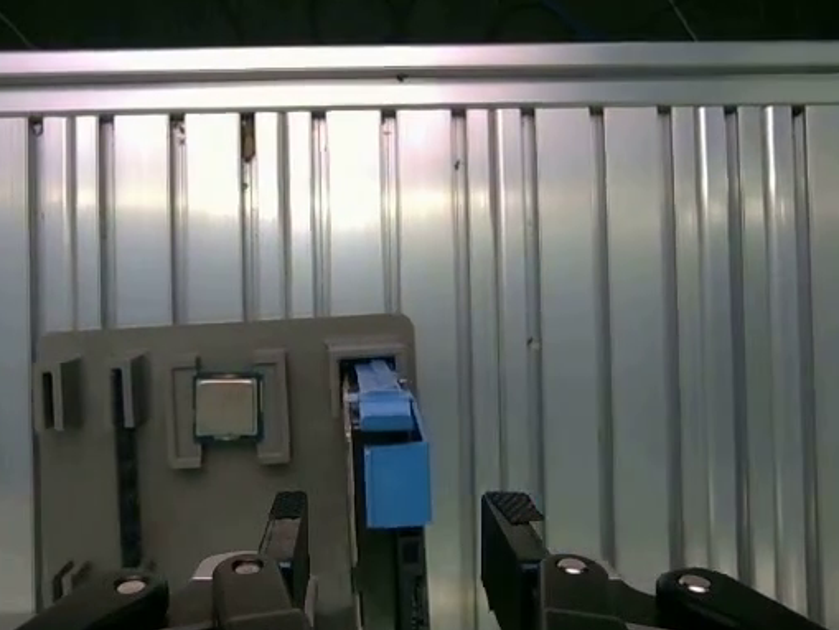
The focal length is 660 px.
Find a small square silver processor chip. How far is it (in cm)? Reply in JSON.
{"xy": [223, 398], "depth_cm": 34.4}
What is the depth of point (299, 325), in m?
0.358
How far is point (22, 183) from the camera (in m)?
0.365
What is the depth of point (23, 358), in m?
0.363
